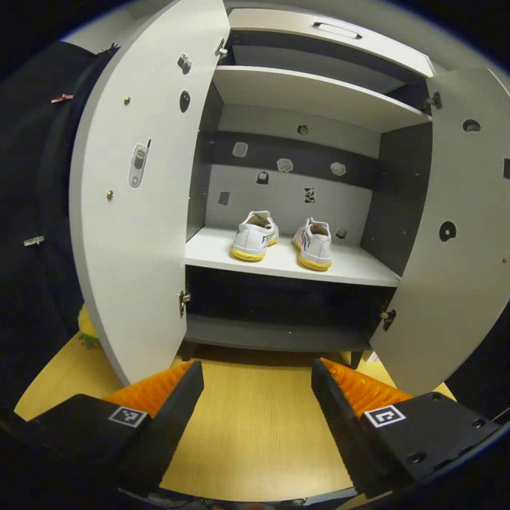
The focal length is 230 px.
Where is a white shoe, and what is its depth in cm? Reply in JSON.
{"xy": [258, 231], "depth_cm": 41.3}
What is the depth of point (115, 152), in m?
0.141
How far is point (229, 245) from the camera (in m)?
0.482
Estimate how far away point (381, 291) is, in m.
0.475
